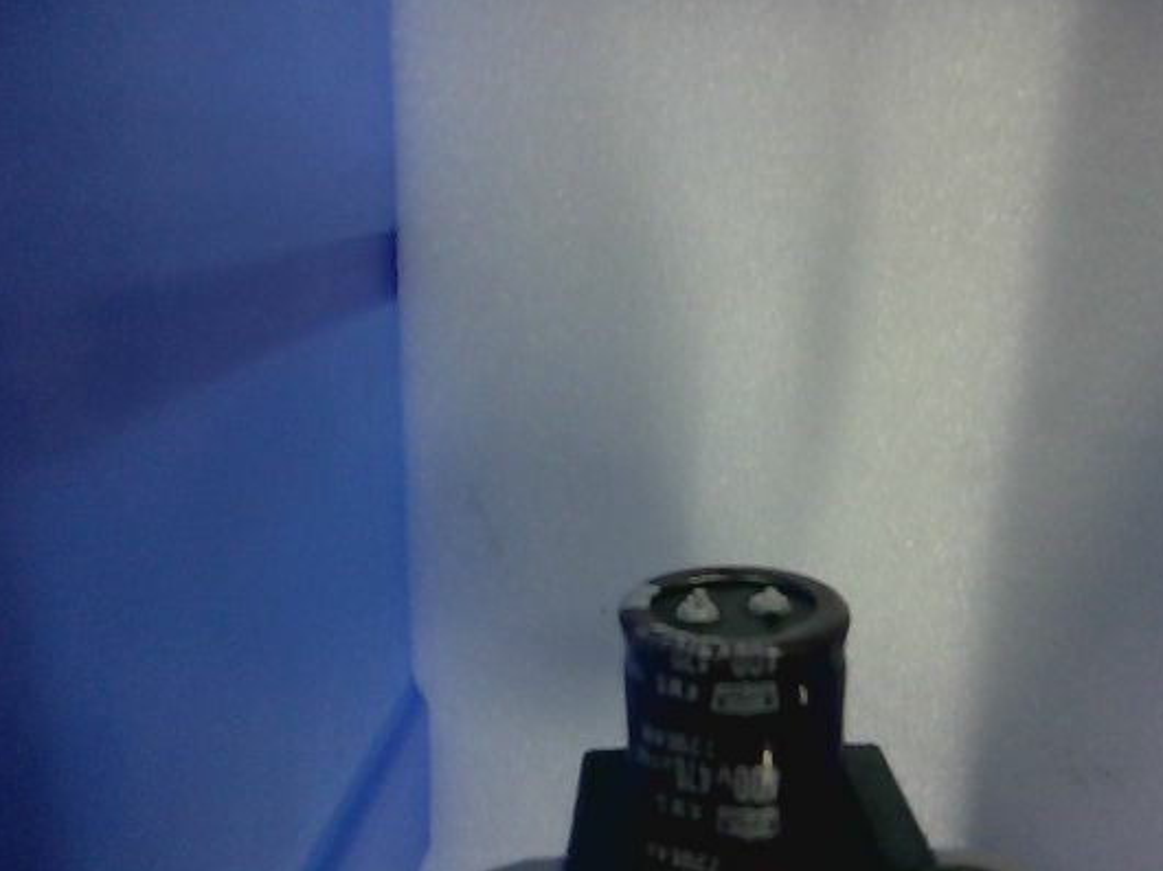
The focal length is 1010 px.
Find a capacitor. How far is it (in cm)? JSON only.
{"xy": [734, 648], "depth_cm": 12.4}
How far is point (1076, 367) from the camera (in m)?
0.171
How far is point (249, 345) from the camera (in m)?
0.124
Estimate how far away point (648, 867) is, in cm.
12.8
